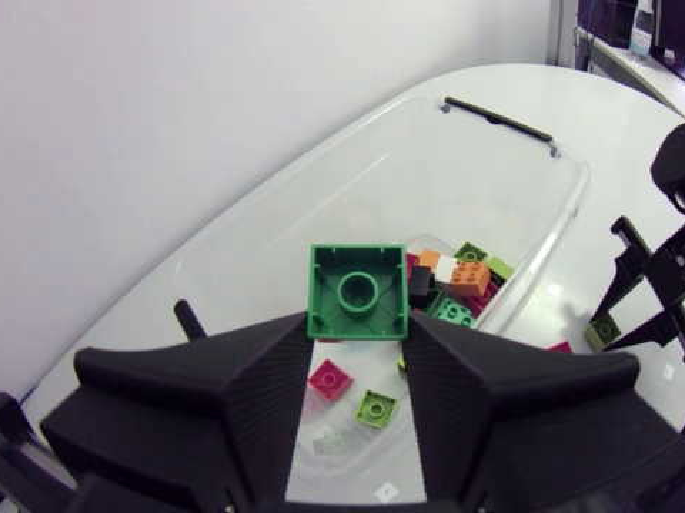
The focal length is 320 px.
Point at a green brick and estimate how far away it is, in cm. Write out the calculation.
Location: (358, 287)
Endpoints: (357, 245), (357, 338)
Size in pixels = 338 - 245 = 93 px
True size ~ 3.2 cm
Depth = focal length * true size / size in pixels = 320 * 3.2 / 93 = 11.0 cm
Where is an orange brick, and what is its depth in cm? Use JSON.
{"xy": [473, 271], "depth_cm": 31.1}
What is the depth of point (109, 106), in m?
0.310
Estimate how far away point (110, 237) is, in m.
0.391
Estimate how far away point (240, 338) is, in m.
0.069
